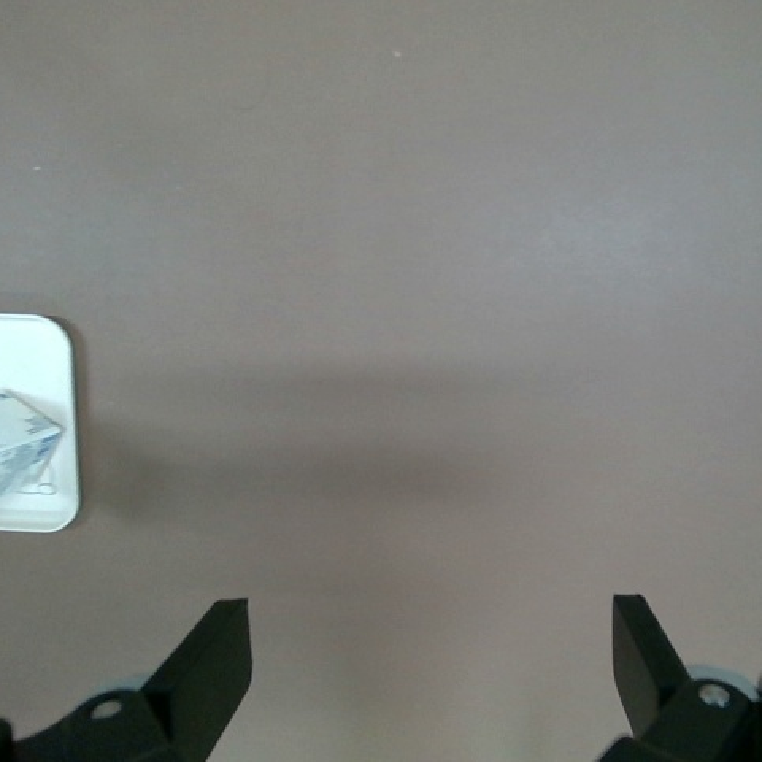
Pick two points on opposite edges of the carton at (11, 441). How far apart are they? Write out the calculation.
Actual size ≈ 9.7 cm
Endpoints: (11, 392), (11, 491)
Size in the image = 491 - 392 = 99 px
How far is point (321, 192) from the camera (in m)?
0.570
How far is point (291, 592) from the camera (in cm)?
62.7
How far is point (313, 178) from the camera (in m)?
0.569
